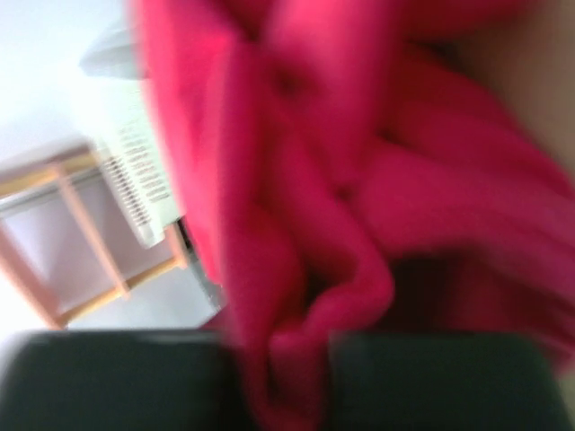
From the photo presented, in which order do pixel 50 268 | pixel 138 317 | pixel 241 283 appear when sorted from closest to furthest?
1. pixel 241 283
2. pixel 50 268
3. pixel 138 317

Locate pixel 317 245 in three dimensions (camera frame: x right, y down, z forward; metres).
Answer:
(0.006, 0.006, 0.081)

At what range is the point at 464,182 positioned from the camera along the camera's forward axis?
88 millimetres

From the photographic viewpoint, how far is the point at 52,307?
87.1 cm

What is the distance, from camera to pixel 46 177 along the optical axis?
0.727m

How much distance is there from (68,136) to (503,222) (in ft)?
2.615

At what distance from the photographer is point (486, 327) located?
0.326 ft

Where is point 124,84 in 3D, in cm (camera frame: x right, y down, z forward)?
(-24.2, -19.6, 50.7)

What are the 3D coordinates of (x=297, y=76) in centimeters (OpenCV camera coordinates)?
(0.2, -3.7, 9.1)

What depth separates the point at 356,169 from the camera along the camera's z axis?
8.7 centimetres

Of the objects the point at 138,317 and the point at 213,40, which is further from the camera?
the point at 138,317

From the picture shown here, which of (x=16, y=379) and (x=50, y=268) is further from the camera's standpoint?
(x=50, y=268)

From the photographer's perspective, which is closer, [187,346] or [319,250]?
[187,346]

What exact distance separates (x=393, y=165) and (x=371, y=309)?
3.7 cm

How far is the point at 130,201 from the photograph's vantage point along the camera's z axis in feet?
2.505

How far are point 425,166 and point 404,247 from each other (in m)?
0.022

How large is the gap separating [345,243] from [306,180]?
1.8cm

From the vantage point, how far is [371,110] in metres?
0.087

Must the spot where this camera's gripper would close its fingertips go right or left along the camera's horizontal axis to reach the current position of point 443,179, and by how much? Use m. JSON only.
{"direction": "right", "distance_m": 0.040}

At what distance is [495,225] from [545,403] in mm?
65

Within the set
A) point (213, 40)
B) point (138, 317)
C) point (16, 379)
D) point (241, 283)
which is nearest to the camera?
point (16, 379)

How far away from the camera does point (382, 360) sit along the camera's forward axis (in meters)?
0.040

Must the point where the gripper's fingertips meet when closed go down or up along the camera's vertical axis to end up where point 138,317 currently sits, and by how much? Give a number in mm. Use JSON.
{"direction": "down", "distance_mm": 263}

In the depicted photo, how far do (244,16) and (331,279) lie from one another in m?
0.077

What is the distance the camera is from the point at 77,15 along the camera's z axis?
0.395m

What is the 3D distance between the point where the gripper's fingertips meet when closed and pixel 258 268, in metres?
0.075

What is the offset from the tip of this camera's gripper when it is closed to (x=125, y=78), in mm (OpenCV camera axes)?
(-246, -230, 372)
